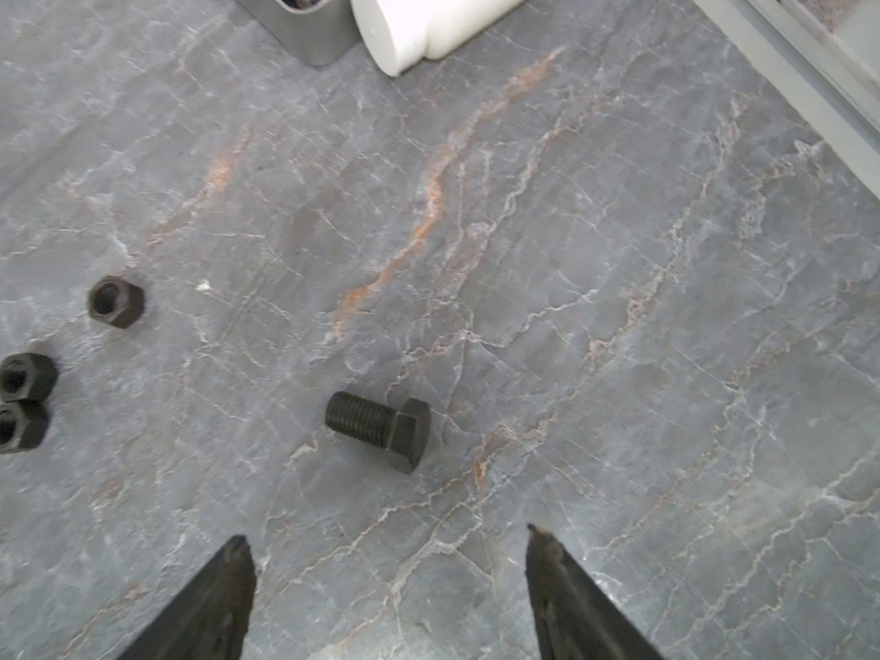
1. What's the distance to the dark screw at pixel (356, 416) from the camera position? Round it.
The depth is 0.15 metres.
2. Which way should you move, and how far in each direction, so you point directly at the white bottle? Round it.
0.01 metres to the right and 0.12 metres up should do it.
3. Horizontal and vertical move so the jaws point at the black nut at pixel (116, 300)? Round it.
0.13 metres to the left and 0.01 metres up to line up with the black nut at pixel (116, 300).
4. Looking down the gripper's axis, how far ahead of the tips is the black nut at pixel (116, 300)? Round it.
Roughly 0.12 metres ahead of the tips.
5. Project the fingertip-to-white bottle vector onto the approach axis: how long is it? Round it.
The white bottle is 0.15 metres ahead.
